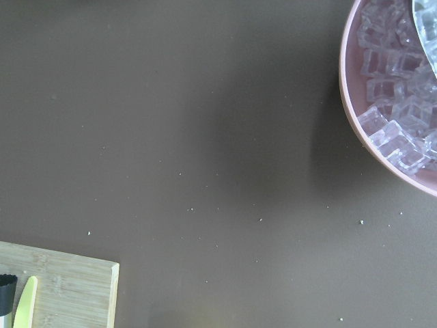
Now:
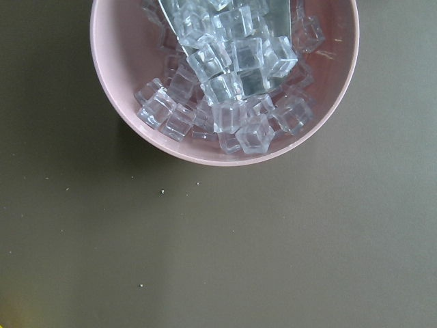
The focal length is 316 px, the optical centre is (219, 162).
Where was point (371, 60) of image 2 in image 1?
out of view
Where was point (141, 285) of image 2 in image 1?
[340, 319]
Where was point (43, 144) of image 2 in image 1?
[235, 175]
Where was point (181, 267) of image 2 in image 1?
[384, 302]
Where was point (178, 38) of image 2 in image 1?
[435, 69]
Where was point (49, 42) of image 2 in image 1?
[237, 73]
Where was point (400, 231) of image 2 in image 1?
out of view
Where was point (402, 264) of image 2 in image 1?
out of view
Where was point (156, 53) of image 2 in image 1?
[361, 78]
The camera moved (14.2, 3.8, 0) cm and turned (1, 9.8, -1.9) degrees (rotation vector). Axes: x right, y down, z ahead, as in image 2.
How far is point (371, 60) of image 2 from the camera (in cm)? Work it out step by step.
Same point in image 1: out of view, so can't triangulate
Depth by eye ≈ 33.0 cm
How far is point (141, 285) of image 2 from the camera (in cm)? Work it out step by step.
Same point in image 1: (340, 319)
Lens distortion: small
Without the rotation = (340, 319) rotated by (-1, -9.8, 1.9) degrees = (277, 321)
Shift in x = 277 − 141 = 136 px
Pixels from centre = 277 − 219 = 58 px
Depth = (focal length × move right − pixels from centre × move ahead) ÷ shift = (316 × 14.2 − 58 × 0) ÷ 136 = (4487.2 − 0) ÷ 136 = 4487.2 ÷ 136 = 33.0 cm
